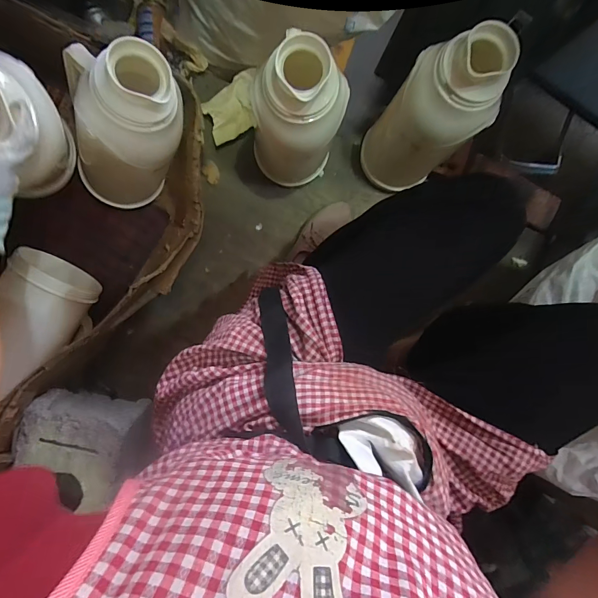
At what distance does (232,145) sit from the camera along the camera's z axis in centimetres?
80.6

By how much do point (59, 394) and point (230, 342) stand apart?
517 mm

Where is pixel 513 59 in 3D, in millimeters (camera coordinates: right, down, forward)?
(284, -317, 500)

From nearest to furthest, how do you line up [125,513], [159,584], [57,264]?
[159,584] → [125,513] → [57,264]

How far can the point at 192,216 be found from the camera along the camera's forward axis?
0.725 m

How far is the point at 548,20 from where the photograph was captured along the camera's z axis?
543 mm

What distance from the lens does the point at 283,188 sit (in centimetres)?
82.4

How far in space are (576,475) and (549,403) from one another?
114 mm

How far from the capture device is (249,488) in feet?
0.643

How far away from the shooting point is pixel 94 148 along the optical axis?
0.600 metres

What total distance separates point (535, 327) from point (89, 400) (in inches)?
34.05

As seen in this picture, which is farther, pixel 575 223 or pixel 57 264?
pixel 575 223

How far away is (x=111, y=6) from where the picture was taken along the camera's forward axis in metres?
0.820

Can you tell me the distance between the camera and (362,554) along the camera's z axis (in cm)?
18.8

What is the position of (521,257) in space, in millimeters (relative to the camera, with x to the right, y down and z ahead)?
(519, -96, 869)

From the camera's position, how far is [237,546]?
16.7 cm

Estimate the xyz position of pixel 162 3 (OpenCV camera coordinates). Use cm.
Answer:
(-32.1, -69.0, 85.8)

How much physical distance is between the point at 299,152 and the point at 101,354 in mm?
627

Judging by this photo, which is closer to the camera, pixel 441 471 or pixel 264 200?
pixel 441 471

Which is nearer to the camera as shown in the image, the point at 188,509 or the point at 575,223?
the point at 188,509

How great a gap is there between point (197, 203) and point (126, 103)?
0.827 feet

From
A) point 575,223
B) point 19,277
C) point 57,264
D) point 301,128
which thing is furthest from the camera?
point 575,223

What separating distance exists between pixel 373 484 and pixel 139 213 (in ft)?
2.392
